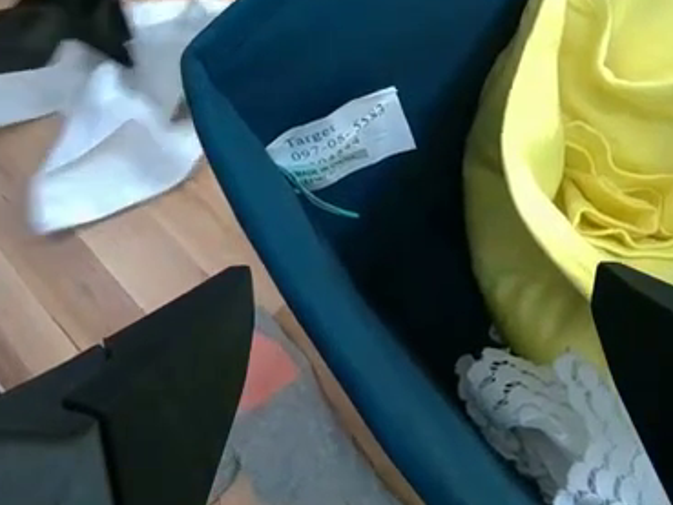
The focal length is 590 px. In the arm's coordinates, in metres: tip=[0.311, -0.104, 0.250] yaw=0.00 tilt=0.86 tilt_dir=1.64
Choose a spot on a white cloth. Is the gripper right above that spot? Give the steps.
White cloth: at (124, 154)
Spot straight below the gripper: (434, 434)
Gap right in the image ≈ -0.212 m
Gap up in the image ≈ 0.184 m
Image right, in the arm's axes = (cos(yaw), sin(yaw)) = (cos(0.00), sin(0.00)) = (1.000, 0.000)
Image up, in the arm's axes = (-sin(yaw), cos(yaw)) = (0.000, 1.000)
Move = gap right * image right + gap up * image up = -0.212 * (1.000, 0.000) + 0.184 * (0.000, 1.000) = (-0.212, 0.184) m
Goal = tip + move = (0.311, -0.104) + (-0.212, 0.184) = (0.099, 0.080) m
Distance to move = sqrt((-0.212)^2 + 0.184^2) = 0.281 m
Lined up (within 0.02 m)? 0.281 >= 0.02, so no
